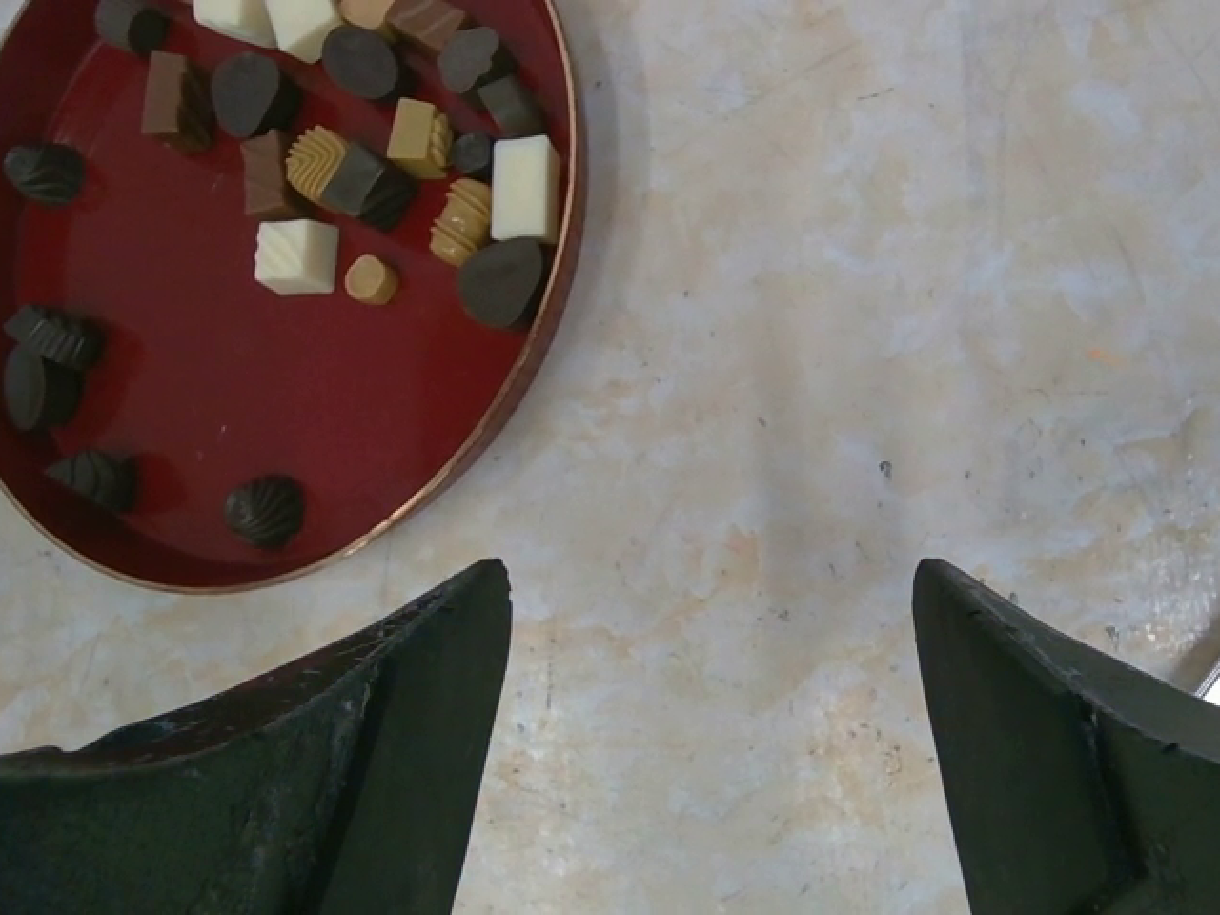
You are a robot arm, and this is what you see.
How wide should I open the fingers to get around the chocolate located at (x=254, y=90)?
Something like 1.3 inches.
what's the real distance the chocolate located at (x=254, y=90) to the red plate located at (x=349, y=395)
I get 5.0 inches.
How far from the camera would you say the red plate located at (x=349, y=395) is?
Roughly 12.6 inches.
